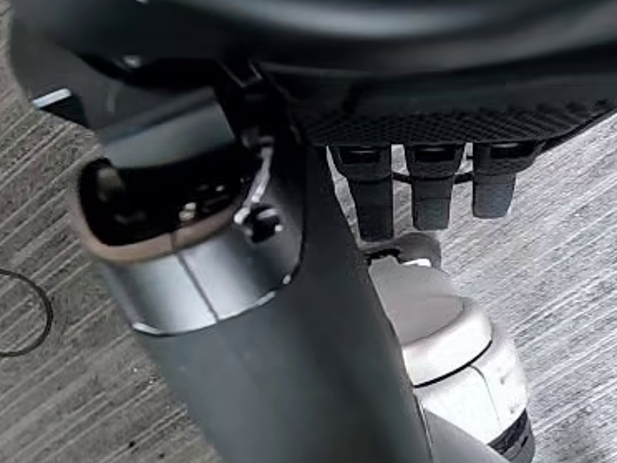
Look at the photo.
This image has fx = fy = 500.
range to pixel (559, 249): 50.9 cm
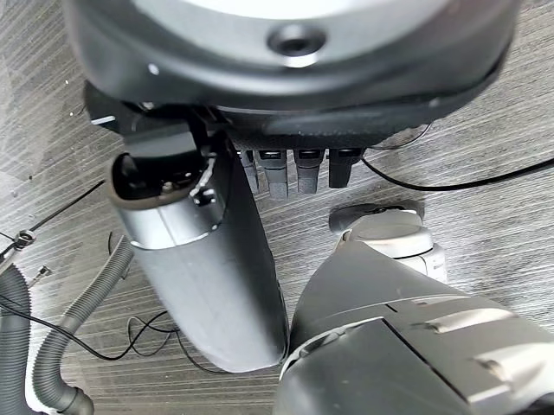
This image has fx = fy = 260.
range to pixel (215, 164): 6.4 cm
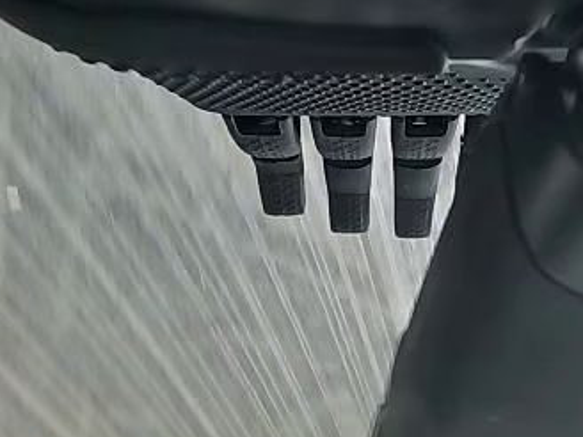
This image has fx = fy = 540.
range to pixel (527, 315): 6.0 cm
